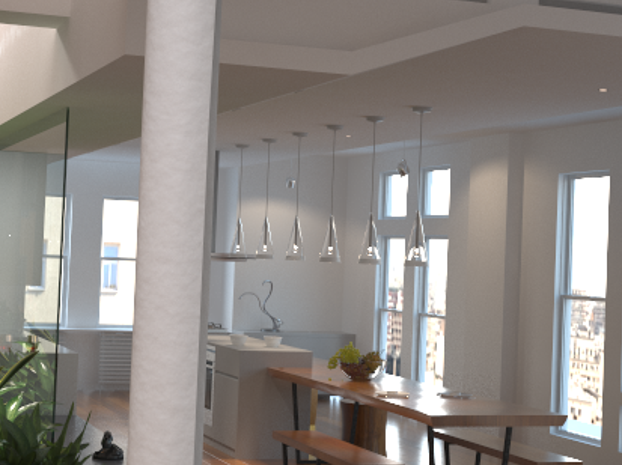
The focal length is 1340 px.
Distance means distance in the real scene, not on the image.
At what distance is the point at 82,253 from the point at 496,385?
5.28 metres

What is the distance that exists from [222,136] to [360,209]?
4169 mm

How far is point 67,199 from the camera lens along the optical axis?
14.7 m

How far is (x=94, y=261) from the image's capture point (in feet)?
48.3

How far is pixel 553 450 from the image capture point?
10.9m

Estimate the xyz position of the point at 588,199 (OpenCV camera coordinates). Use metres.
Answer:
(2.22, -0.27, 10.78)

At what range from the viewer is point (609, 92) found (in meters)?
7.27

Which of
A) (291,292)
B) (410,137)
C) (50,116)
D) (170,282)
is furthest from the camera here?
(291,292)

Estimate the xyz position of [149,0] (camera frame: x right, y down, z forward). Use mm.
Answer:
(-227, -327, 1871)

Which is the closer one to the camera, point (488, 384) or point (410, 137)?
point (410, 137)

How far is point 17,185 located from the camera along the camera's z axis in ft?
26.3

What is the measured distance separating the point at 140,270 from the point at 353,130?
816cm

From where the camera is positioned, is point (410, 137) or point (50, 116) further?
point (410, 137)

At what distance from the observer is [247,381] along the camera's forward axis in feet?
33.6

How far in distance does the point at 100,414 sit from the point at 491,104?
19.8 feet

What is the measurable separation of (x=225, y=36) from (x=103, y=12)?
1.67 feet

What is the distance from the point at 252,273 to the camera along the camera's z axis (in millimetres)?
14815

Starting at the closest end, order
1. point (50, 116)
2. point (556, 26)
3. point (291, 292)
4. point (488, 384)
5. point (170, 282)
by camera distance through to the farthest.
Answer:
point (170, 282) < point (556, 26) < point (50, 116) < point (488, 384) < point (291, 292)

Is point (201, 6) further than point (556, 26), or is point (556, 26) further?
point (556, 26)

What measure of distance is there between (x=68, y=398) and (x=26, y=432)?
369 centimetres

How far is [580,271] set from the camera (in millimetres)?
10841

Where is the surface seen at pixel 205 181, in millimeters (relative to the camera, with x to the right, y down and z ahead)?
(-147, -72, 1859)

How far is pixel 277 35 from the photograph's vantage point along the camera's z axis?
5.11m
